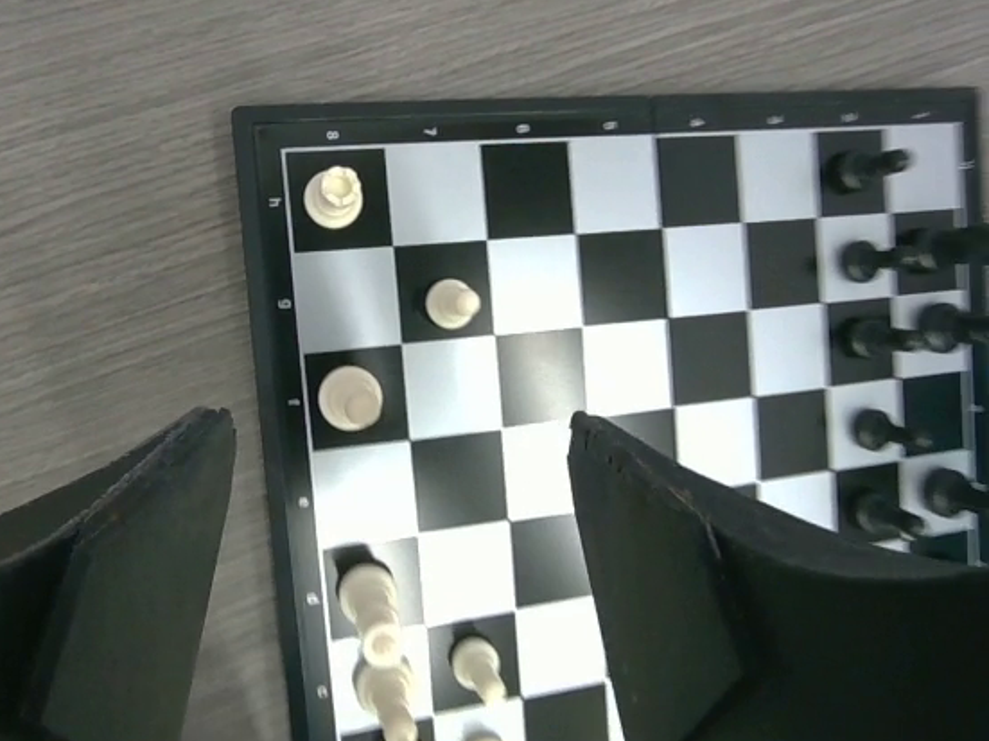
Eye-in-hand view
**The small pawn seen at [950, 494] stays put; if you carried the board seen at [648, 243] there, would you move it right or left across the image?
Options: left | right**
right

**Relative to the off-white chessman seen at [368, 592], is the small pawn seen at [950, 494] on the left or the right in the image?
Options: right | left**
right

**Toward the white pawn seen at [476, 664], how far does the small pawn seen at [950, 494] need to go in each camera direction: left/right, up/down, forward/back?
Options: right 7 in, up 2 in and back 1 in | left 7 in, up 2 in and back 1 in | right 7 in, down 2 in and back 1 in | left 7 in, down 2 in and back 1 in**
left 7 in, down 2 in and back 1 in

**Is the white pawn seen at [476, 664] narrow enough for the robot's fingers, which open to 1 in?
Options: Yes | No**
Yes

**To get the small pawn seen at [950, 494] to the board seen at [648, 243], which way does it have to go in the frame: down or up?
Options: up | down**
up

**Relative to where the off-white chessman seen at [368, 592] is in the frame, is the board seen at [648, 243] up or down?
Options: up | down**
up

